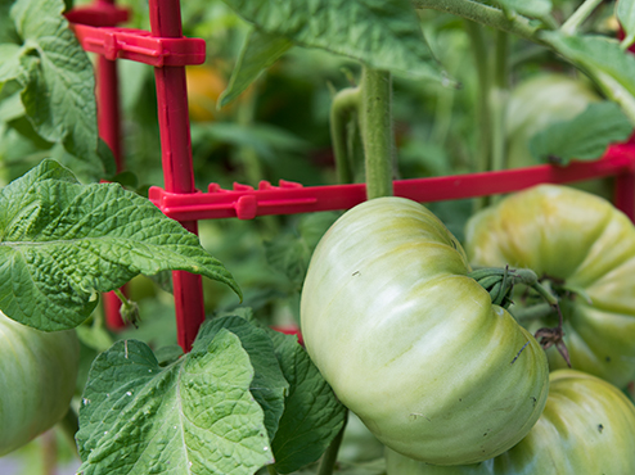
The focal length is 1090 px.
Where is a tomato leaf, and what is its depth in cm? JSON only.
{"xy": [304, 408], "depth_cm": 46.9}
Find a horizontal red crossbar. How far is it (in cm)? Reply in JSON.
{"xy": [404, 188], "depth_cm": 52.8}
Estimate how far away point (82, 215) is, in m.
0.437
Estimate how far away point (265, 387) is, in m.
0.441
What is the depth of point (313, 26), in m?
0.382
